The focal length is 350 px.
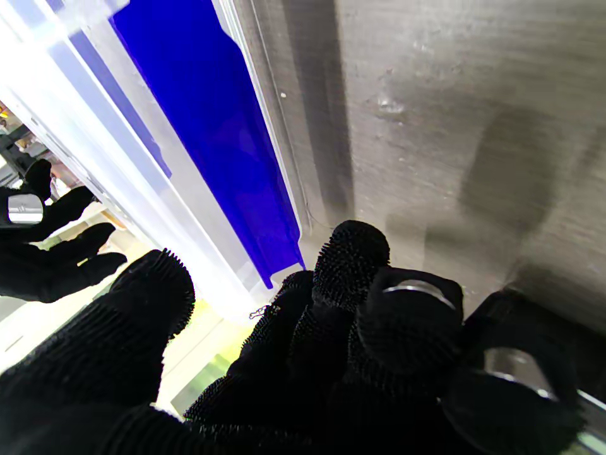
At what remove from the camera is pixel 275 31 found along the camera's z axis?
4.72 inches

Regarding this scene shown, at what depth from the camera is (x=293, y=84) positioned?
5.25 inches

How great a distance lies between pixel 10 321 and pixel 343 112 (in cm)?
86.6

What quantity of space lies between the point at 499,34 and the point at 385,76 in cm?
3.2

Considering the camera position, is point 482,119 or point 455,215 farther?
point 455,215

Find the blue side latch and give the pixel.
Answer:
(205, 127)

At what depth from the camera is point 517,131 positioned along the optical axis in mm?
88

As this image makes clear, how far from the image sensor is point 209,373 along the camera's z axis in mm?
489

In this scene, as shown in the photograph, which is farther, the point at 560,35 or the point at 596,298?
the point at 596,298

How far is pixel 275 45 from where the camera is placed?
12.5cm

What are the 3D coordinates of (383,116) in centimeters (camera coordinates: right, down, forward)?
(2.6, -3.5, 11.4)

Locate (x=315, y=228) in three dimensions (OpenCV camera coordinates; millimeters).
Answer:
(8, 1, 215)

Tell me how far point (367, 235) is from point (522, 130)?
45 mm

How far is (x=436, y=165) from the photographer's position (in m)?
0.11

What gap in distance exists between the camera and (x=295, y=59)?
12.3 cm

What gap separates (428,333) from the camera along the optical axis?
0.06m

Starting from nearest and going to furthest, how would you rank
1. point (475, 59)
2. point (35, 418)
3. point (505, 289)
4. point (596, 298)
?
point (35, 418)
point (475, 59)
point (596, 298)
point (505, 289)

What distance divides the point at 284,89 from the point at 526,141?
0.288 feet
